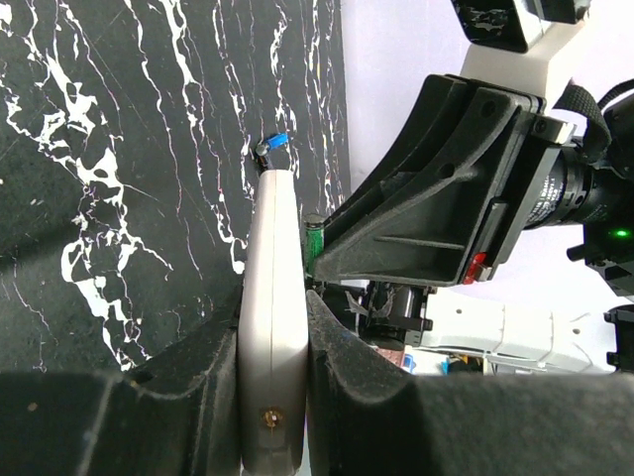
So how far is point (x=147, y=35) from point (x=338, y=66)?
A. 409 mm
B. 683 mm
A
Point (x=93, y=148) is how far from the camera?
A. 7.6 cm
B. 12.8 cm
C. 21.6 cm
C
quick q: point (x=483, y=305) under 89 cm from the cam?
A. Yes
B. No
A
